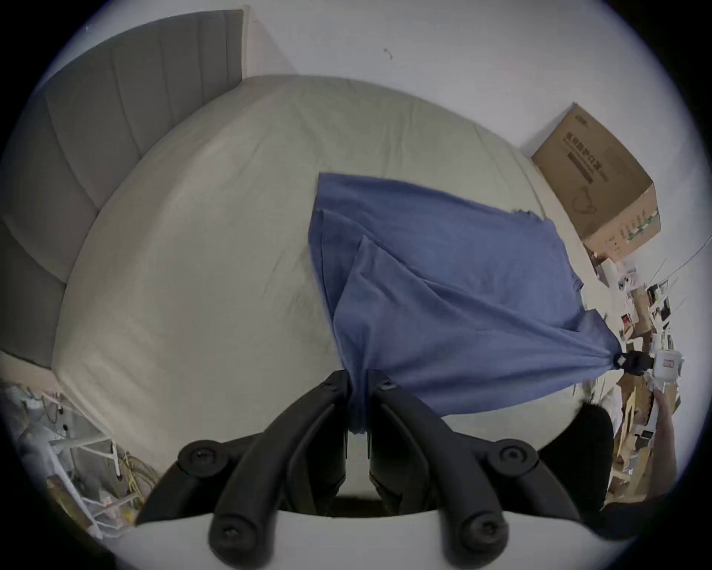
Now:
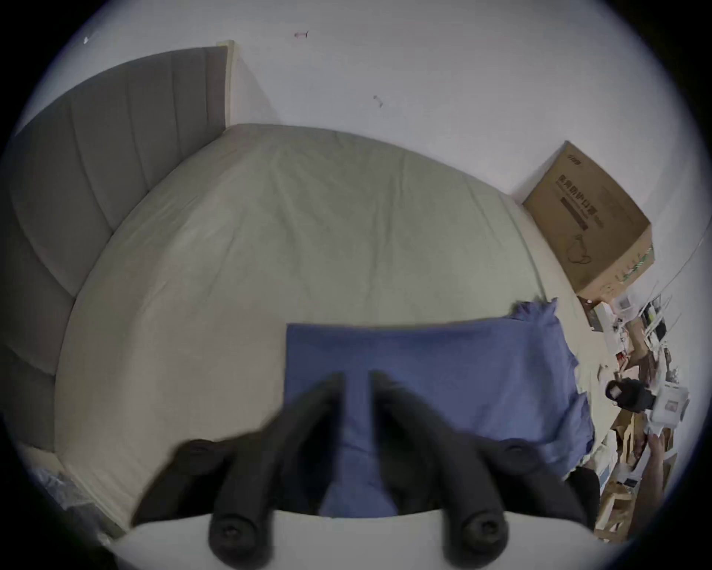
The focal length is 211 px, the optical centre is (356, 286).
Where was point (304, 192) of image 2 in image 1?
[324, 116]
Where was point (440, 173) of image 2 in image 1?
[448, 117]
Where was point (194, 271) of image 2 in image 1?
[228, 163]
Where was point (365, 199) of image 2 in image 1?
[377, 123]
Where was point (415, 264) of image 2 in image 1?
[422, 167]
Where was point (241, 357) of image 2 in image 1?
[268, 212]
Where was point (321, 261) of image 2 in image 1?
[340, 155]
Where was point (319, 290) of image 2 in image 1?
[339, 172]
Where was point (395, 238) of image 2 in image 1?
[404, 149]
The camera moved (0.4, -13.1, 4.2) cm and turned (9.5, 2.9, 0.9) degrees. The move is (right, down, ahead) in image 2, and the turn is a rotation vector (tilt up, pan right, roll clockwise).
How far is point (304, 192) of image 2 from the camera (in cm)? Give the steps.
Same point in image 1: (324, 116)
Lens distortion: too large to triangulate
Estimated depth ≈ 39.3 cm
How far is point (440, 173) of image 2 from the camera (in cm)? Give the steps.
Same point in image 1: (448, 117)
Lens distortion: too large to triangulate
Estimated depth ≈ 66.5 cm
